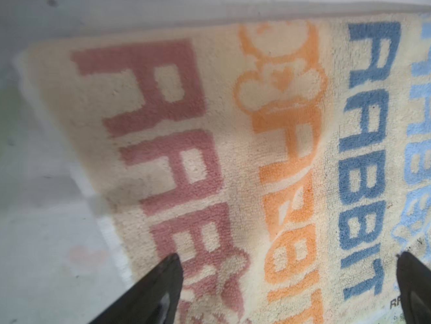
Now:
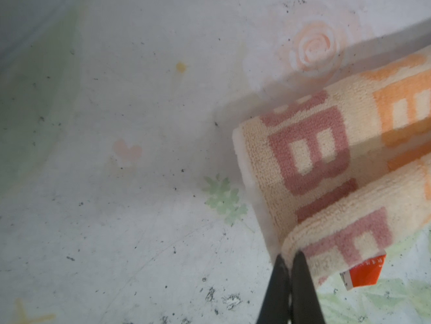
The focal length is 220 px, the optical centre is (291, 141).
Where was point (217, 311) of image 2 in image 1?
out of view
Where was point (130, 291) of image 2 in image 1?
out of view
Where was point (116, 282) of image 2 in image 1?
out of view
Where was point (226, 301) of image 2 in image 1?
out of view
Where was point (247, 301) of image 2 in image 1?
out of view
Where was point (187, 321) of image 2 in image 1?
out of view
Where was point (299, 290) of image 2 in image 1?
on the gripper
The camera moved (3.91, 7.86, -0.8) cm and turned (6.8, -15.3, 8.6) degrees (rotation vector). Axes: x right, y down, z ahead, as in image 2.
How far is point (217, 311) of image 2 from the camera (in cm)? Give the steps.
Match in image 1: out of view, so can't triangulate
Depth ≈ 15.3 cm
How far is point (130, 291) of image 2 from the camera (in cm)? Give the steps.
Match in image 1: out of view, so can't triangulate
Depth ≈ 14.4 cm
